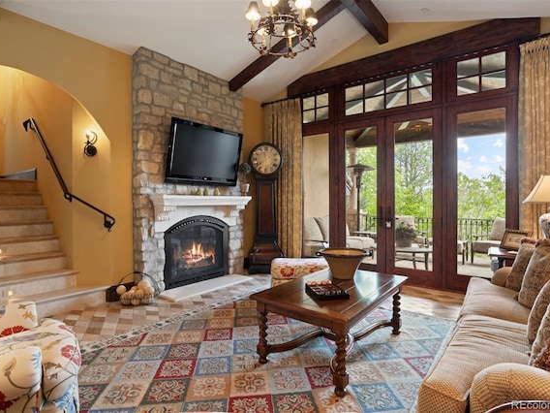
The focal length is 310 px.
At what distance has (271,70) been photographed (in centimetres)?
478

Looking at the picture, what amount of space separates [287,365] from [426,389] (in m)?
1.14

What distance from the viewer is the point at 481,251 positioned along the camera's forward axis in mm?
3913

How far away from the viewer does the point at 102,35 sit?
3333 mm

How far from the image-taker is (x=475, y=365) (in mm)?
1324

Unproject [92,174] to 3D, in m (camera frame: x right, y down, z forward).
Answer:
(-2.14, -0.37, 3.55)

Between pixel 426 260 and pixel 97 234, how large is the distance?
13.7ft

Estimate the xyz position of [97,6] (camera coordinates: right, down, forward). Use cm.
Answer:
(-177, -198, 300)

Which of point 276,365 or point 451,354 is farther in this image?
point 276,365

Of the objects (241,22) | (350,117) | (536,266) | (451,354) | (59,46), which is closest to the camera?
(451,354)

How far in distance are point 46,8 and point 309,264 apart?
11.9 feet

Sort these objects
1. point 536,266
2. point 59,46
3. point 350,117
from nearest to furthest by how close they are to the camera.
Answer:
1. point 536,266
2. point 59,46
3. point 350,117

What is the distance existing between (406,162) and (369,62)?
1.56 m

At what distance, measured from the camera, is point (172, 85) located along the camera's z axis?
156 inches

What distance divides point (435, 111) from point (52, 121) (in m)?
4.88

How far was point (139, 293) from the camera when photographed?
3.36 meters

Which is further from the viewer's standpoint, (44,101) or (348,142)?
(348,142)

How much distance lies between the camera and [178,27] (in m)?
3.52

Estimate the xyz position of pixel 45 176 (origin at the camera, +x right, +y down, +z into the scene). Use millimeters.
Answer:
(-3075, -396, 4034)

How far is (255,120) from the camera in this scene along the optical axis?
555 centimetres

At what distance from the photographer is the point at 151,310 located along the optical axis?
323 cm

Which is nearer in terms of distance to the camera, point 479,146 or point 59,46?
point 59,46

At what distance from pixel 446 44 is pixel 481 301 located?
333 centimetres
